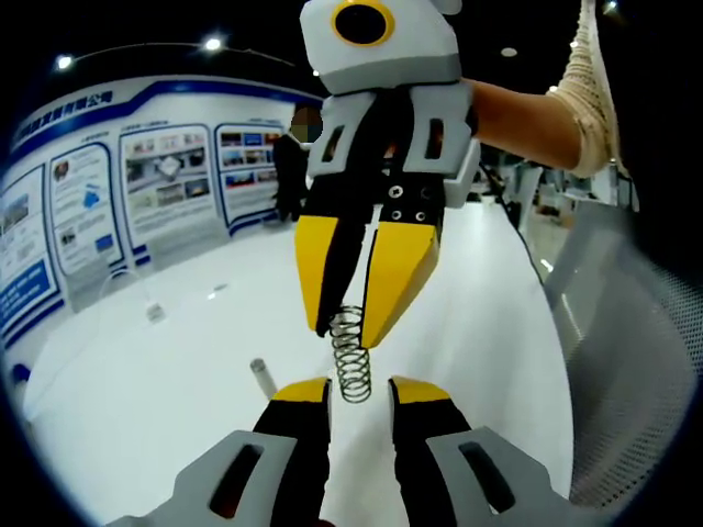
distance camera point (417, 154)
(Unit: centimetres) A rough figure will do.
8 cm
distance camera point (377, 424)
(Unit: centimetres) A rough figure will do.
15 cm
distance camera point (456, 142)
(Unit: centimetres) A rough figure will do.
8 cm
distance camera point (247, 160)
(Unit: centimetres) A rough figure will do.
214 cm
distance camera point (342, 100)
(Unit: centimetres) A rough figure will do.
11 cm
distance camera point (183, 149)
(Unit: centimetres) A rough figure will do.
151 cm
